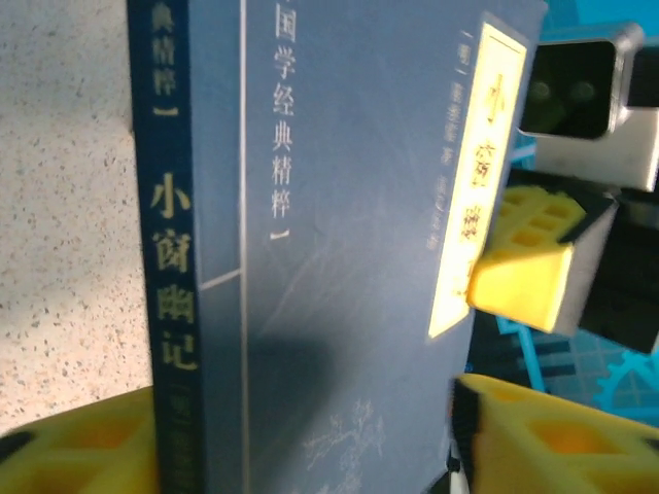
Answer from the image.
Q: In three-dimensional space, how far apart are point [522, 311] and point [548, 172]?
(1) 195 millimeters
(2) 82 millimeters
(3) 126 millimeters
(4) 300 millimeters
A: (2)
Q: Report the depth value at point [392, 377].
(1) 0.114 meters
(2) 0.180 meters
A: (1)
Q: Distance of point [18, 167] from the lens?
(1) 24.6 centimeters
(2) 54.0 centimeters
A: (1)
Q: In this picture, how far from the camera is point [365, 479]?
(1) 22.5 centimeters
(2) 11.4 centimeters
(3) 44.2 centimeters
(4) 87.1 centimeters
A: (2)
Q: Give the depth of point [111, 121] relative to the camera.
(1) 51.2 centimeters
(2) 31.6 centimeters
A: (2)
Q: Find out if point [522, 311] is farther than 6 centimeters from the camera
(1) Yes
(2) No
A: (1)
